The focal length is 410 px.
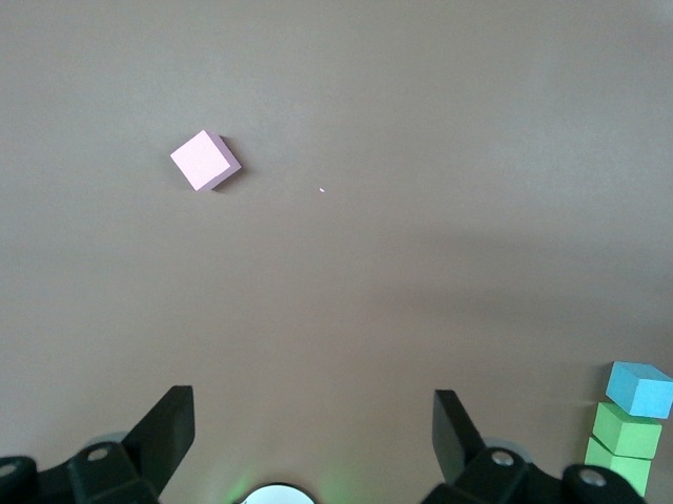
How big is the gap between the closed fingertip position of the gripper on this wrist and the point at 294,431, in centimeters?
59.8

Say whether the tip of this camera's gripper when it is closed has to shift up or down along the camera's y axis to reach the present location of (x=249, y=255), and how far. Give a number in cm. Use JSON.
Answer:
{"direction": "up", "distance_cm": 6.4}

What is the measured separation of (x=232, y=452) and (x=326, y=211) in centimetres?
45.9

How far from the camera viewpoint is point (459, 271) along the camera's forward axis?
64.2 cm

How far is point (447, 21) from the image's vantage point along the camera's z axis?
0.570 metres

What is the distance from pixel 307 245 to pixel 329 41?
29.8 cm

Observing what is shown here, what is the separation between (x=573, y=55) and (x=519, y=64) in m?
0.076

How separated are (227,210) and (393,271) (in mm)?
276

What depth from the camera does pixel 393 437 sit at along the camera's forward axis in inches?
27.72

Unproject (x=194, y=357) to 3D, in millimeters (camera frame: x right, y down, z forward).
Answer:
(-245, 170, 684)

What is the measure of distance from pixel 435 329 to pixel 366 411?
186mm

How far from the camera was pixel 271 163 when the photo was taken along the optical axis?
2.021 ft

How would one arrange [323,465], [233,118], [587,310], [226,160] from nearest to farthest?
[226,160]
[233,118]
[587,310]
[323,465]

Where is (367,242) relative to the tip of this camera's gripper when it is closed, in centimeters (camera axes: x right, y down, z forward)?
(5.3, -8.5, 47.2)

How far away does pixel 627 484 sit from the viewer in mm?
93

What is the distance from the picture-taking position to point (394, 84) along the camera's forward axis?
588 millimetres

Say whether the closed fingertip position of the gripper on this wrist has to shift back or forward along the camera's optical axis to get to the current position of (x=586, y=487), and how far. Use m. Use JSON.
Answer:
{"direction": "back", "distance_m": 0.072}

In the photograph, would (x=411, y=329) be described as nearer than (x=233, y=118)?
No

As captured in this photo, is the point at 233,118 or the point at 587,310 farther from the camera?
the point at 587,310

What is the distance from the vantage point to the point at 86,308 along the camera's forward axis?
670 millimetres

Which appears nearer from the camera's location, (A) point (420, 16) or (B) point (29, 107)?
(A) point (420, 16)

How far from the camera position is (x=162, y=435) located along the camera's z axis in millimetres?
123

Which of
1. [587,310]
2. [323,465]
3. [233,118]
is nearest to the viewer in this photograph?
[233,118]

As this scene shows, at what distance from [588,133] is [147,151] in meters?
0.659

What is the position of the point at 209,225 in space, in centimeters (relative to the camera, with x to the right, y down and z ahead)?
(-20.4, -4.9, 63.8)

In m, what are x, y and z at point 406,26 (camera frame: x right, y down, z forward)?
(0.094, -0.326, 0.573)

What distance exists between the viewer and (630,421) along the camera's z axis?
2.087 feet
